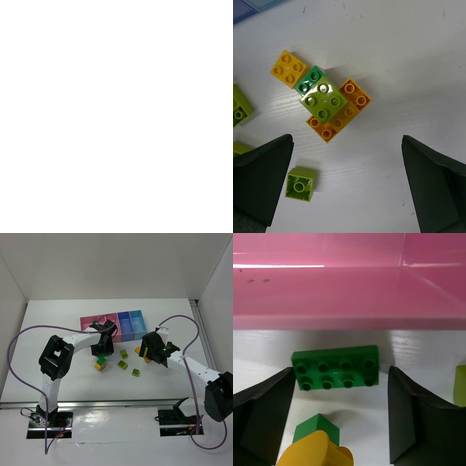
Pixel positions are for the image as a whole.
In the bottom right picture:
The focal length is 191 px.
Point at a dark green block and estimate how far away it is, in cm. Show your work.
Pixel: (313, 427)
Edge pixels: (295, 427), (339, 430)
Size in the image = sqrt((339 - 295)^2 + (430 - 427)^2) = 44 px
Physical size ≈ 4.3 cm
Distance from the camera = focal length * physical size / size in the image = 191 * 4.3 / 44 = 18.7 cm
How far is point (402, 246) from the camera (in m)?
0.104
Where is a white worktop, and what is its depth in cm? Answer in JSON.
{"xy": [234, 354], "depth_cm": 14.7}
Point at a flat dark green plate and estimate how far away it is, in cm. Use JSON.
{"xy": [335, 368], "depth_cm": 13.9}
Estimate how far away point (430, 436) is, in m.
0.064
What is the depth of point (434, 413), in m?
0.062
